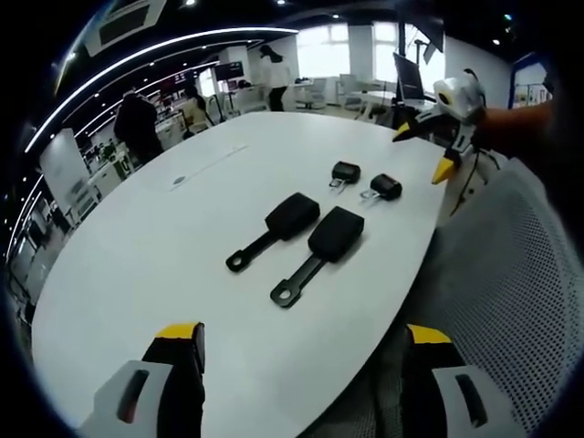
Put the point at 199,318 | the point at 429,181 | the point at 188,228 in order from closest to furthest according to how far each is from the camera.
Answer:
1. the point at 199,318
2. the point at 188,228
3. the point at 429,181

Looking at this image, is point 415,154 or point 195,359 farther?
point 415,154

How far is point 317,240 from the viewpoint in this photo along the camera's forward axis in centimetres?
24.5

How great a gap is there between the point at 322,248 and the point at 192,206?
0.287 metres

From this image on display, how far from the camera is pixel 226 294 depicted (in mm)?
226

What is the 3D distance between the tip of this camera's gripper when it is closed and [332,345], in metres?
0.091

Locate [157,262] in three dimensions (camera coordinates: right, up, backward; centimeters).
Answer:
(-24.7, -5.2, -26.6)

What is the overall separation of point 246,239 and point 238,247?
18 millimetres

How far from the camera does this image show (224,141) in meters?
0.601

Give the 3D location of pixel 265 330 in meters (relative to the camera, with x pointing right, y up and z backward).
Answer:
(-0.039, -0.109, -0.193)

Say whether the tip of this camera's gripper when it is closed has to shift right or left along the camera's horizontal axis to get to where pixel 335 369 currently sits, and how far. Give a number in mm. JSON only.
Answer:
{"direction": "right", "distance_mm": 32}

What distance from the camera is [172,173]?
0.488 m

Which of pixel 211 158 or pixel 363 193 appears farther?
pixel 211 158

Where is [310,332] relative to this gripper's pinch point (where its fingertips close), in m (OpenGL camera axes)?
(0.008, -0.049, -0.073)

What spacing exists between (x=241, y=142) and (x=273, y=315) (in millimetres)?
553

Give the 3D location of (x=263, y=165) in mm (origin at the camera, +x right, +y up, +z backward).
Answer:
(-88, 158, -435)

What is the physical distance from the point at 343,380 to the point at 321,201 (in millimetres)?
271

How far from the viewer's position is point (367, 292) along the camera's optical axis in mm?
214

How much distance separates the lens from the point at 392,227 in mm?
278

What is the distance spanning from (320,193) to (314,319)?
22.1cm

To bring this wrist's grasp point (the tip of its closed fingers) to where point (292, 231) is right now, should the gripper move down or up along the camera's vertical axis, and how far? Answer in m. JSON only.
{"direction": "up", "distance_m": 0.060}

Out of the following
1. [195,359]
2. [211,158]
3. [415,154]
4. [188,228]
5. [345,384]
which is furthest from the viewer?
[211,158]

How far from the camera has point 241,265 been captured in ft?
0.817

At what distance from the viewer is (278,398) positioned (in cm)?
14.1

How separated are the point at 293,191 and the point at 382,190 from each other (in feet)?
0.539

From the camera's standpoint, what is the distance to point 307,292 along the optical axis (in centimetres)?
22.2
